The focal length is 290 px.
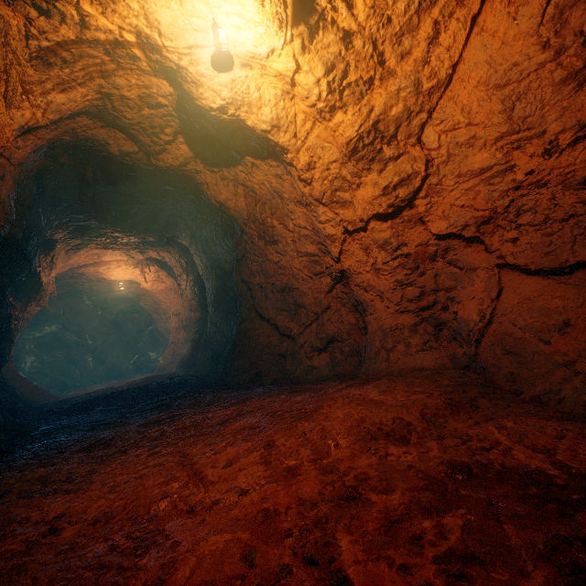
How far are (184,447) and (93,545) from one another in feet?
4.19

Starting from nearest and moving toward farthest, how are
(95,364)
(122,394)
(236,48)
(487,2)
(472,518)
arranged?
(472,518), (487,2), (236,48), (122,394), (95,364)

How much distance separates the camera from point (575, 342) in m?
2.40

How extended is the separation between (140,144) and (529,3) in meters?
5.54

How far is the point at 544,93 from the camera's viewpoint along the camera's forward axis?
8.75 ft

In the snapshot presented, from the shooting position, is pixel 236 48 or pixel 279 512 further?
pixel 236 48

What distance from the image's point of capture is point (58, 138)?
4.85 meters

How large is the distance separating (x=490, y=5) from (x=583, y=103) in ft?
4.11

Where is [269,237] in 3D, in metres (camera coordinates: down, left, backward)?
(-1.16, 0.49, -6.15)

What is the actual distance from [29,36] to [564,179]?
5.56 metres

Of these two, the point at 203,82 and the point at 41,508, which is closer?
the point at 41,508

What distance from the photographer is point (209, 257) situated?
8992 mm

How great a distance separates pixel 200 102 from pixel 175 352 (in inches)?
410

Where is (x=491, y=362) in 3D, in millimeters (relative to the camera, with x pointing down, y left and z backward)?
(719, -2063, -3049)

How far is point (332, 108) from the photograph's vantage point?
12.0 feet

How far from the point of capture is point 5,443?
12.0ft

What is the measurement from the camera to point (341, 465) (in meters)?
2.01

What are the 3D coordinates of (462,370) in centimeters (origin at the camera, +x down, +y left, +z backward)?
(92, -202, -348)

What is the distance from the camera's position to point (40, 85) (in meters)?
3.59

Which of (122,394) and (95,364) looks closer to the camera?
(122,394)

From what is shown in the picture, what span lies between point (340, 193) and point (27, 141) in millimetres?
4716

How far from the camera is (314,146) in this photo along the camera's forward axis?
4371 millimetres

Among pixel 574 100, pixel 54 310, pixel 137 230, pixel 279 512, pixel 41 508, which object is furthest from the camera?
pixel 54 310
